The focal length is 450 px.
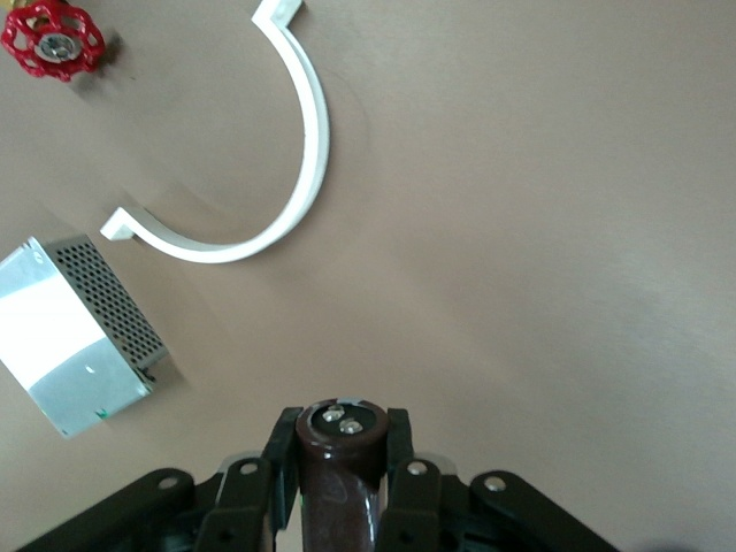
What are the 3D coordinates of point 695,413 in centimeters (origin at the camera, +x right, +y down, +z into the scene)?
(21.0, 8.6, 28.7)

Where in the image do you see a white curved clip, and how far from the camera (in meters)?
(315, 161), 0.261 meters

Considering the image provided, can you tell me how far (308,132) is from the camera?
25.6cm

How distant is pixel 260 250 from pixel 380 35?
14.7 centimetres

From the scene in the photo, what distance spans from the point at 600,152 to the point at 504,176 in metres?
0.054

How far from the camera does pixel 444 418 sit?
1.053 ft

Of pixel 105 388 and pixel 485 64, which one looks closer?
pixel 485 64

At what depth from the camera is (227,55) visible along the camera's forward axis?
274mm

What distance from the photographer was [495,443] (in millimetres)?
320

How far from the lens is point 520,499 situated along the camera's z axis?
0.338 feet

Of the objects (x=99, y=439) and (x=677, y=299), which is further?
(x=99, y=439)

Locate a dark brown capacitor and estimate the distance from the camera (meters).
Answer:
[342,460], 0.130 meters

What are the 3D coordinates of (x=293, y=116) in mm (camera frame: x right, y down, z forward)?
(-49, -103, 277)

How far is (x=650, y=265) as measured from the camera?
0.871ft

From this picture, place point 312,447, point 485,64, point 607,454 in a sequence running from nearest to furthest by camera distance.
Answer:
point 312,447
point 485,64
point 607,454

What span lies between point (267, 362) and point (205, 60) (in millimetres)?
209

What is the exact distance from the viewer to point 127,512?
9.8cm

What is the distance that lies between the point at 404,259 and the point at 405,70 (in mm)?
113

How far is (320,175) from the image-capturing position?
0.277 m

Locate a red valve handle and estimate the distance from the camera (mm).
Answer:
(51, 43), 258 mm

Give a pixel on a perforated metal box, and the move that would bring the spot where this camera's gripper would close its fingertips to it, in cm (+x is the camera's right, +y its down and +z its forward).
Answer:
[70, 332], offset (-20.2, -2.5, 14.8)
